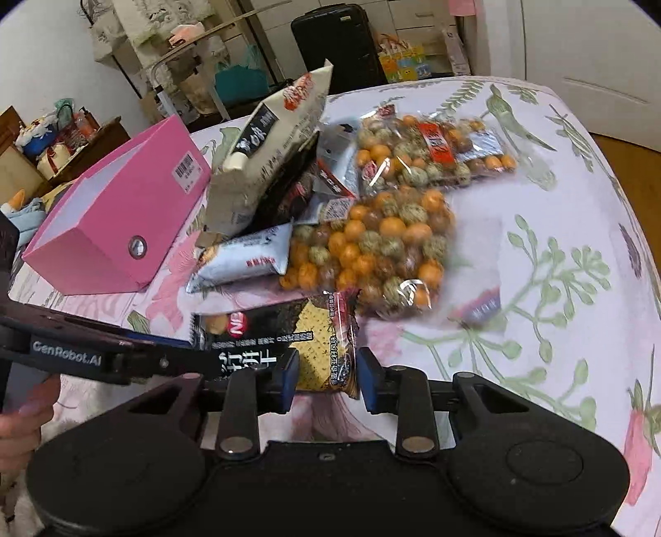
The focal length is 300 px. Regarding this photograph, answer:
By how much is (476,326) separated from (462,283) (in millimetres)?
31

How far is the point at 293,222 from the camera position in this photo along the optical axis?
0.23m

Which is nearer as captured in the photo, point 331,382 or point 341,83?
point 331,382

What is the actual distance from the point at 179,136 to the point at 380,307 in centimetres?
33.2

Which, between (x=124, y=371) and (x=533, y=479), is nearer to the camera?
(x=533, y=479)

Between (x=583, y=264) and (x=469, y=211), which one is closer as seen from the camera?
(x=583, y=264)

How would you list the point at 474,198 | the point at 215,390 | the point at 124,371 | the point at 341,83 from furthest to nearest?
1. the point at 341,83
2. the point at 474,198
3. the point at 124,371
4. the point at 215,390

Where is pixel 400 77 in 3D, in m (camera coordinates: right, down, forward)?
(0.404, -1.123, 1.349)

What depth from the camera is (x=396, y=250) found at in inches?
7.07

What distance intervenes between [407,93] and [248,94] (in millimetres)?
1371

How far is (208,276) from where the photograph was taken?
235 millimetres

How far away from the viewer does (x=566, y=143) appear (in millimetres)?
223

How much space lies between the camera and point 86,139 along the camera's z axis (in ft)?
3.45

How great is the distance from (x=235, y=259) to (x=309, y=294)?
61mm

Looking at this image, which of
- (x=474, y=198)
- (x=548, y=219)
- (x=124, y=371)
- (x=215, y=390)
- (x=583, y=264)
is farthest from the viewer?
(x=474, y=198)

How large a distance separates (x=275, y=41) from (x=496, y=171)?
172.6 centimetres

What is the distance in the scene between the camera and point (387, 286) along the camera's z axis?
17.3 centimetres

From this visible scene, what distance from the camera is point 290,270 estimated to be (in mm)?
225

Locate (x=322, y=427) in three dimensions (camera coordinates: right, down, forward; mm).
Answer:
(-2, 78, 159)

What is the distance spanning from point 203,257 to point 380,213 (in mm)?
144

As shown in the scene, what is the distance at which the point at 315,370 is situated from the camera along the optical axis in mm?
148

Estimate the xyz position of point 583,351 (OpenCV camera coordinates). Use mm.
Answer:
(150, 37, 130)

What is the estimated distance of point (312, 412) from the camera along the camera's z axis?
0.542 ft
